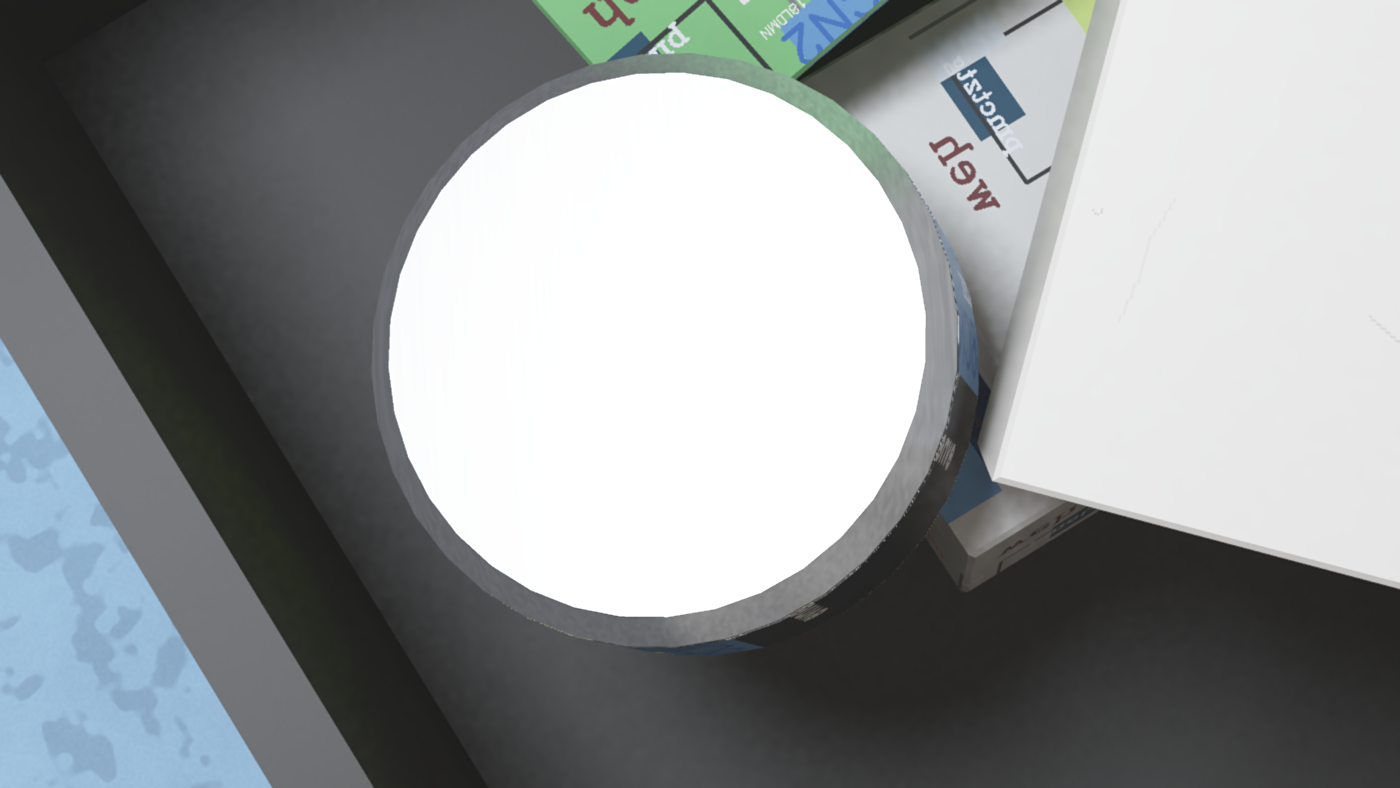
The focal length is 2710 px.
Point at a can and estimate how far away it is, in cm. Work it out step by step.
Pixel: (675, 357)
Edge pixels: (380, 293), (974, 412)
Size in pixels = √((974 − 380)² + (412 − 293)²) = 606 px
Actual size ≈ 8.7 cm
Depth = focal length × actual size / size in pixels = 2710 × 8.7 / 606 = 38.9 cm
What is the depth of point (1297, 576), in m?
0.527
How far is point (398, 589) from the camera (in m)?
0.527
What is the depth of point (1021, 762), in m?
0.523
